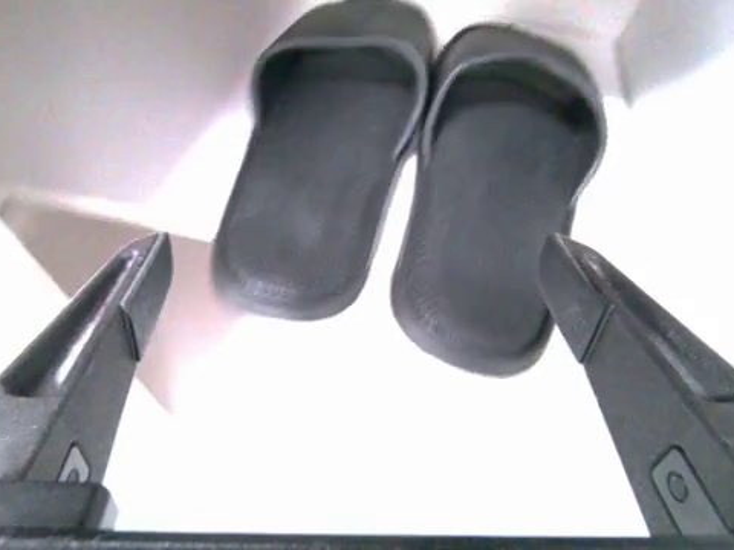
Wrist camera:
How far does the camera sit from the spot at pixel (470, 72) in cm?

Around 26.8cm.

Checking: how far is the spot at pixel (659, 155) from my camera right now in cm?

Around 25.3cm.

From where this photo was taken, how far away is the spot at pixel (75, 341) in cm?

Around 8.8cm.

